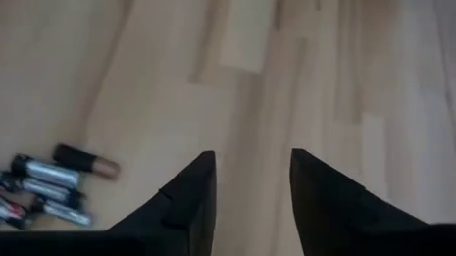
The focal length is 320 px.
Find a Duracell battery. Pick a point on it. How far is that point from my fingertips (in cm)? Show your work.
Where the fingertips would meet: at (248, 165), depth: about 10.9 cm
Duracell battery: at (71, 157), depth: about 23.4 cm
Ahead = object depth - fingertip depth = 23.4 - 10.9 = 12.5 cm
Right of the fingertips: about -11.8 cm
Down from the fingertips: about 1.6 cm
Straight-line distance = sqrt(ahead^2 + right^2 + down^2) = sqrt(12.5^2 + (-11.8)^2 + 1.6^2) = 17.3 cm
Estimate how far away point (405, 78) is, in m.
0.311
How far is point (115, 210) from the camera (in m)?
0.233
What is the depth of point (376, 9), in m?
0.342
